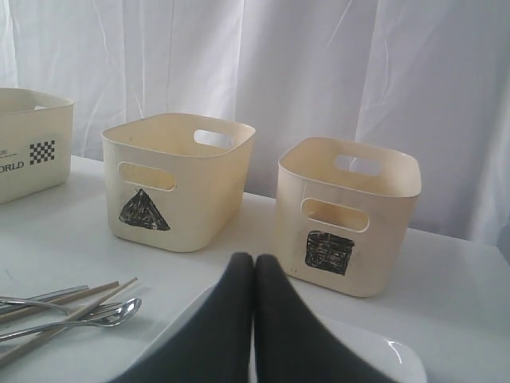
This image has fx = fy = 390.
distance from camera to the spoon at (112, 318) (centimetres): 42
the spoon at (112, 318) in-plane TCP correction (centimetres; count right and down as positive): (-15, 22)
